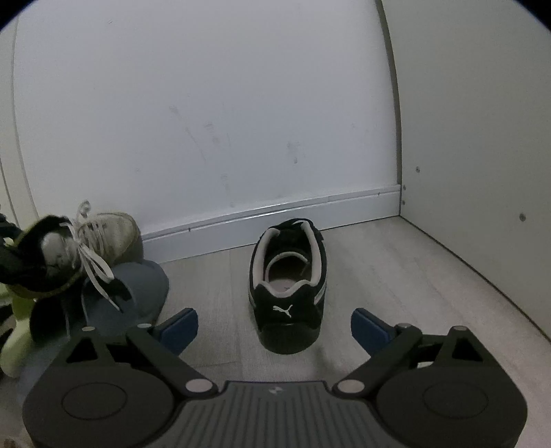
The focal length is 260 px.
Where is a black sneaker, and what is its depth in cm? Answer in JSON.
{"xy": [297, 319], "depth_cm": 22.7}
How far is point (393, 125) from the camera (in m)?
0.412
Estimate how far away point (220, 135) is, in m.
0.371
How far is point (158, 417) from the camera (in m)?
0.042
